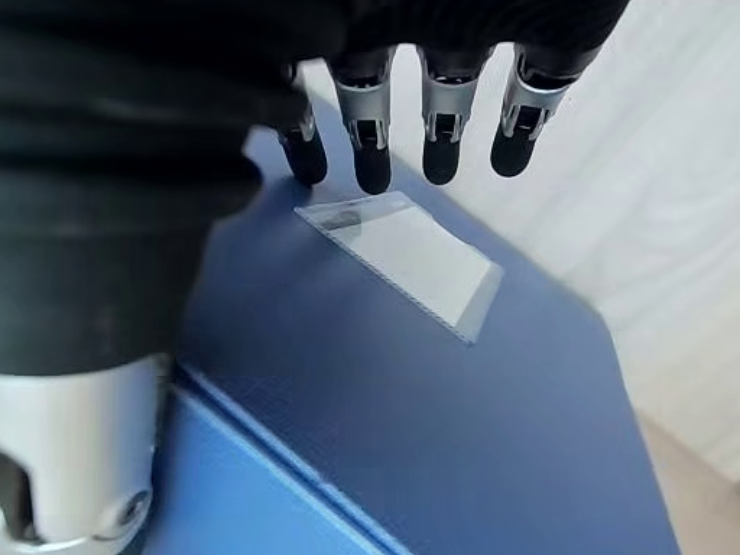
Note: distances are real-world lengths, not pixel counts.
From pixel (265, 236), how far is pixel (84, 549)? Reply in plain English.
3.0 inches or so.
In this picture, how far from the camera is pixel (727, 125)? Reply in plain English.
The camera is 11.4 inches from pixel (727, 125).
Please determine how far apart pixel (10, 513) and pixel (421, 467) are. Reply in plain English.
Best guess: 2.8 inches.
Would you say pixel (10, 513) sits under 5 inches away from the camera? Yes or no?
Yes
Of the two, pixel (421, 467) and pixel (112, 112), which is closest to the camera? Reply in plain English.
The closer one is pixel (112, 112).
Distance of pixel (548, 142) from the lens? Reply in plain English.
Close to 12.3 inches.
